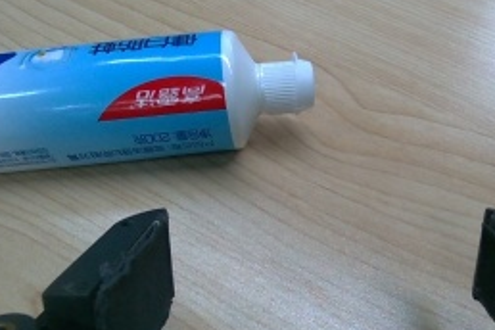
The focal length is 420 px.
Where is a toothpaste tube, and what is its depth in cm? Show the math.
Position in the image: (156, 96)
Edges: (89, 45), (101, 161)
Span in the image = sqrt((101 - 89)^2 + (161 - 45)^2) = 117 px
Physical span: about 3.5 cm
Distance from the camera = focal length * physical span / span in the image = 420 * 3.5 / 117 = 12.6 cm
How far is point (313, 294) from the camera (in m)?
0.123
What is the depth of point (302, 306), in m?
0.121
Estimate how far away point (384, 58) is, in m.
0.178
